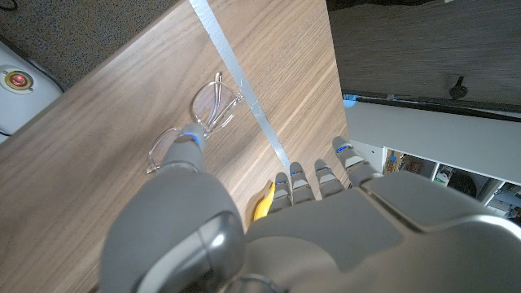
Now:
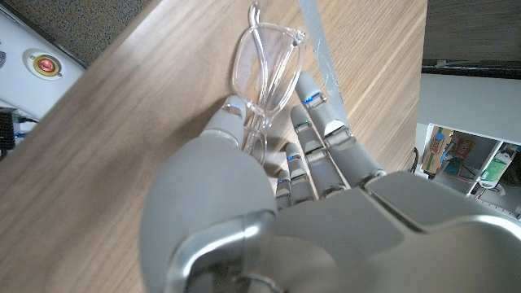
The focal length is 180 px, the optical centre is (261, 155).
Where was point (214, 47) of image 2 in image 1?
[156, 83]
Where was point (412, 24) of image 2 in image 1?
[325, 70]
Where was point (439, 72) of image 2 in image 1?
[386, 104]
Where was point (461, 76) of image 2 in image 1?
[406, 108]
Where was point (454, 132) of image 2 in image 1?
[404, 155]
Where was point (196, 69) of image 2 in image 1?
[142, 96]
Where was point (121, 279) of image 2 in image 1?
[73, 249]
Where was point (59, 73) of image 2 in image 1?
[30, 88]
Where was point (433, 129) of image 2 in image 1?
[387, 151]
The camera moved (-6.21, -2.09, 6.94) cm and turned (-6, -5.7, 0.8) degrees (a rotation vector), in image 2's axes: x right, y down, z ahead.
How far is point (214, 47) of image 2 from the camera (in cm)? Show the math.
Same point in image 1: (156, 83)
Lens distortion: small, but non-square pixels can throw off triangulation
Estimated depth ≈ 12.7 cm
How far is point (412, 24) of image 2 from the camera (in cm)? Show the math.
Same point in image 1: (325, 70)
Lens distortion: small, but non-square pixels can throw off triangulation
Estimated depth ≈ 27.1 cm
